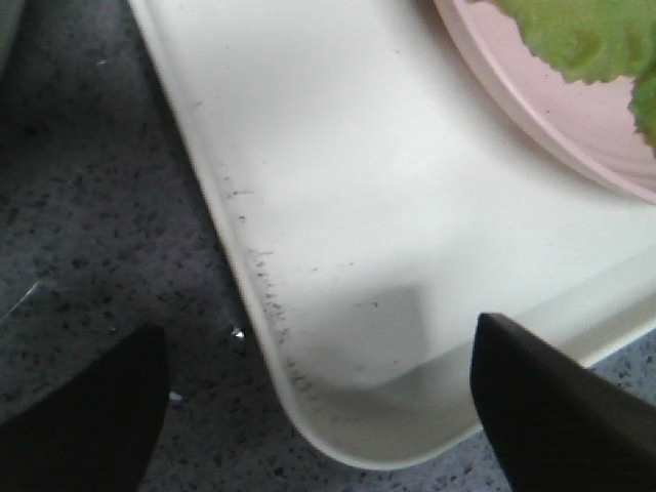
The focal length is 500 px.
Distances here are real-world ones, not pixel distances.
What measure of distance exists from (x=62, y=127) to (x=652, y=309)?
173 millimetres

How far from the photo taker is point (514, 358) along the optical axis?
96 millimetres

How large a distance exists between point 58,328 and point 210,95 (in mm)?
67

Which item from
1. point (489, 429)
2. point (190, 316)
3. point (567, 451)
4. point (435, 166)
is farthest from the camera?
point (435, 166)

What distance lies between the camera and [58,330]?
11.8cm

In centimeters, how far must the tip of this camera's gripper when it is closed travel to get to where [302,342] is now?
1.4

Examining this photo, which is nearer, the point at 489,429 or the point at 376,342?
the point at 489,429

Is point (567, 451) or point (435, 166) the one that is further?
point (435, 166)

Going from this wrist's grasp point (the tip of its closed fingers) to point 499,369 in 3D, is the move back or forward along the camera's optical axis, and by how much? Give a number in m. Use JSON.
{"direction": "back", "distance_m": 0.022}

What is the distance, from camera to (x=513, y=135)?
6.04 inches

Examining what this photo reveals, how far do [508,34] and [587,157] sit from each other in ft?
0.152

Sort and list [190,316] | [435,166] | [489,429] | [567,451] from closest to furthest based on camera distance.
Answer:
[567,451]
[489,429]
[190,316]
[435,166]

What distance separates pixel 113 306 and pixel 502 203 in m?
0.112

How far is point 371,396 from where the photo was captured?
13.8 cm

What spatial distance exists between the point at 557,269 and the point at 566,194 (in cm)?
2.3

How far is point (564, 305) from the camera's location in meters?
0.155

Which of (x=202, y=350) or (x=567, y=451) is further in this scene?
(x=202, y=350)

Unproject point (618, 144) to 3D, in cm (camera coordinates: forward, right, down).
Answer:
(16.1, 9.5, -2.5)

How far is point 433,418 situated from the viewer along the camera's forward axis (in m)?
0.138

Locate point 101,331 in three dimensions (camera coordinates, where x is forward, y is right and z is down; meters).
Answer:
(0.121, -0.051, 0.026)

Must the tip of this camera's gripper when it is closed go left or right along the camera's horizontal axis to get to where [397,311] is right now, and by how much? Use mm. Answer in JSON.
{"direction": "right", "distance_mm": 22}

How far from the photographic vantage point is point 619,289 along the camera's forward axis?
0.160m

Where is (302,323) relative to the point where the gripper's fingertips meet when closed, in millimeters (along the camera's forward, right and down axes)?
(14, -4, -4)

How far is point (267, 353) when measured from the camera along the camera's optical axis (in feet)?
0.409

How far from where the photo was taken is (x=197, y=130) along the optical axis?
5.03 inches

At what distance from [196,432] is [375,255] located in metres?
0.064

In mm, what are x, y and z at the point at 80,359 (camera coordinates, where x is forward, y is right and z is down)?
(119, -55, 32)
